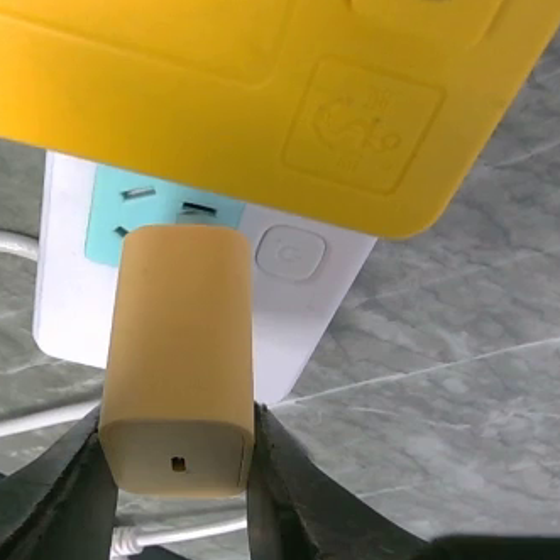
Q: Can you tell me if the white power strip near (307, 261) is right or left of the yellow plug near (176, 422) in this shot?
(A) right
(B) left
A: (A) right
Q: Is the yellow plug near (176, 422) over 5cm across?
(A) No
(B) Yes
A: (A) No
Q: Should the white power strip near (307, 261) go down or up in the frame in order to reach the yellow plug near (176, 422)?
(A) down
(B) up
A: (A) down
